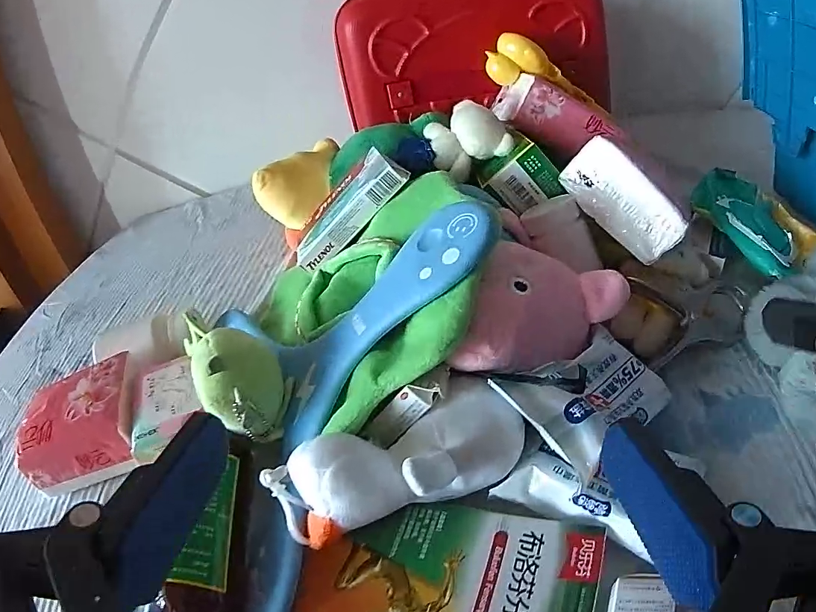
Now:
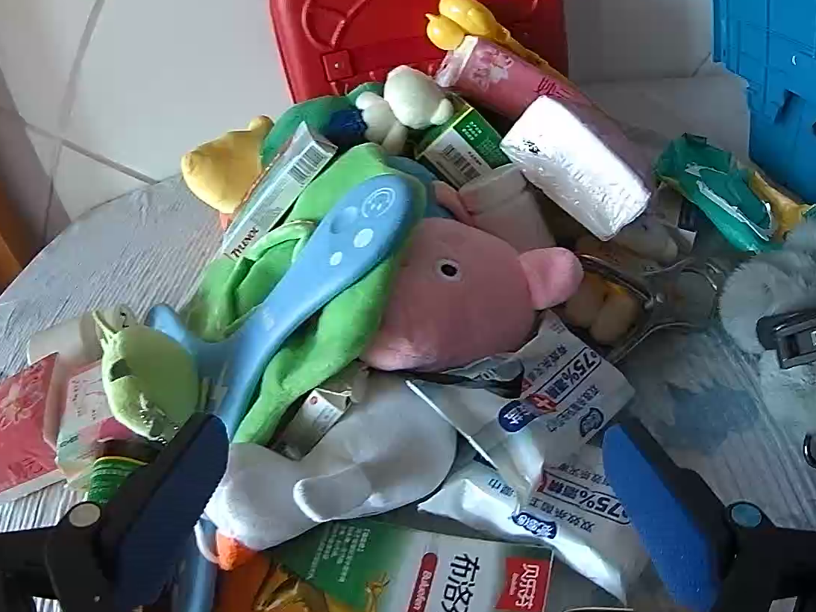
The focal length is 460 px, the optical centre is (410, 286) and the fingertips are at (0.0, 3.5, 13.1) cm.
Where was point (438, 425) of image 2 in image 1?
[513, 418]
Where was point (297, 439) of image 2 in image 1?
[384, 431]
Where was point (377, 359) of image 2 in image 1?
[459, 361]
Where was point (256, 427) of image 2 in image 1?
[350, 419]
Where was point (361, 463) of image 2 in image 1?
[448, 449]
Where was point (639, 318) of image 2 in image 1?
[676, 333]
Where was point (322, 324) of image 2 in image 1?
[411, 329]
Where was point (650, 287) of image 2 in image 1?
[686, 306]
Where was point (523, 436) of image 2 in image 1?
[585, 428]
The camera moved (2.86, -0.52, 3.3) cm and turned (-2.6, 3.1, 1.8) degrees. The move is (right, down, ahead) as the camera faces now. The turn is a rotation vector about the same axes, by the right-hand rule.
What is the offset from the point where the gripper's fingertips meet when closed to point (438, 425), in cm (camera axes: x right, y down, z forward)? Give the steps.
Same point in image 1: (513, 418)
Lens distortion: too large to triangulate
Depth: about 19.1 cm
Right of the camera: about 1.2 cm
Down from the camera: about 6.0 cm
Offset = (right, down, depth) - fingertips = (1.2, 6.0, 19.1) - (0.0, 3.5, 13.1) = (1.2, 2.5, 6.0) cm
Between the fingers? no
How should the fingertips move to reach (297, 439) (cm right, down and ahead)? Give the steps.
Same point in image 1: (384, 431)
Lens distortion: too large to triangulate
Depth: about 19.8 cm
Right of the camera: about -5.2 cm
Down from the camera: about 7.0 cm
Offset = (right, down, depth) - fingertips = (-5.2, 7.0, 19.8) - (0.0, 3.5, 13.1) = (-5.2, 3.5, 6.7) cm
Between the fingers? no
